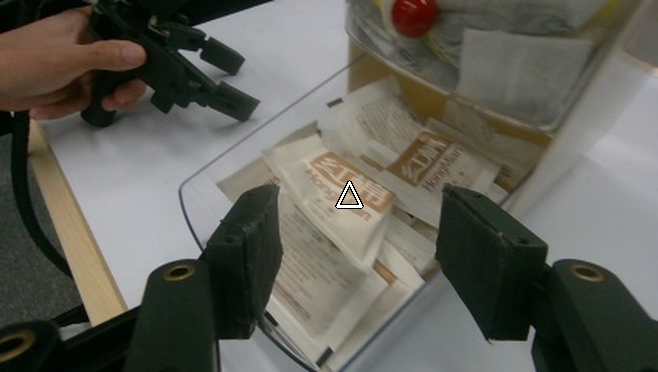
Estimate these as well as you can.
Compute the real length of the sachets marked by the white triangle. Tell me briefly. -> 6.2 cm or so.
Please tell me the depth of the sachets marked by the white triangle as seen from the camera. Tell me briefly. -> I'd say 15.7 cm.
